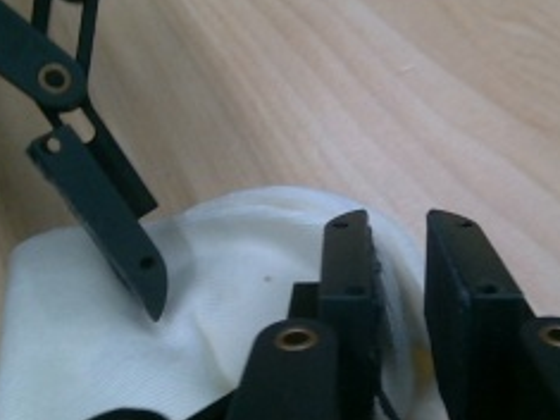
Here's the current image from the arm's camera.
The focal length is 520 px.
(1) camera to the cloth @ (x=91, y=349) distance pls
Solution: 9.3 cm
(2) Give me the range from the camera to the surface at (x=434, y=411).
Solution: 9.3 cm
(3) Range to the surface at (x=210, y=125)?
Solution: 15.3 cm
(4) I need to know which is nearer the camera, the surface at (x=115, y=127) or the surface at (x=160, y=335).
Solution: the surface at (x=160, y=335)
